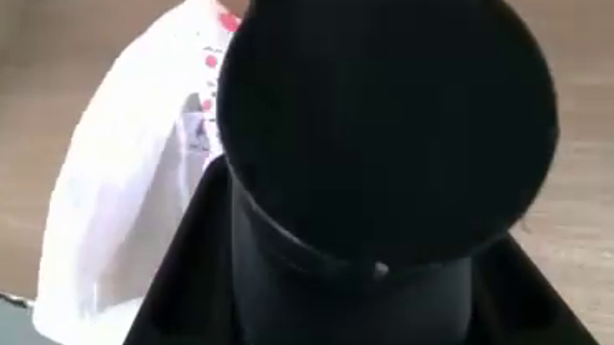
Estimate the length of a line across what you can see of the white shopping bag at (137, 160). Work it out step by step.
Real size ≈ 34.8 cm
Endpoints: (48, 337), (217, 2)
Size in the image = sqrt((217 - 48)^2 + (337 - 2)^2) = 375 px
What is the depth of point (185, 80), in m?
0.543
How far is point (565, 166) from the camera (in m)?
0.395
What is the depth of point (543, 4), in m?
0.456
